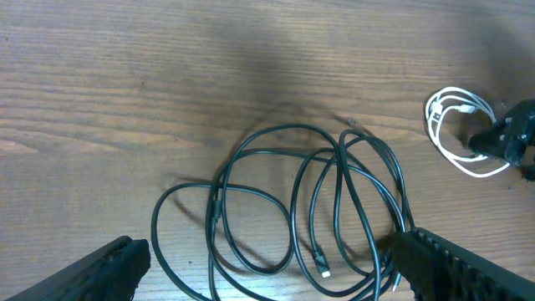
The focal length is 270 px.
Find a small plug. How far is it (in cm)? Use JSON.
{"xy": [320, 259], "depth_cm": 27.8}
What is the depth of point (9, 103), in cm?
27.0
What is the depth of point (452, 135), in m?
0.34
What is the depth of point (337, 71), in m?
0.34
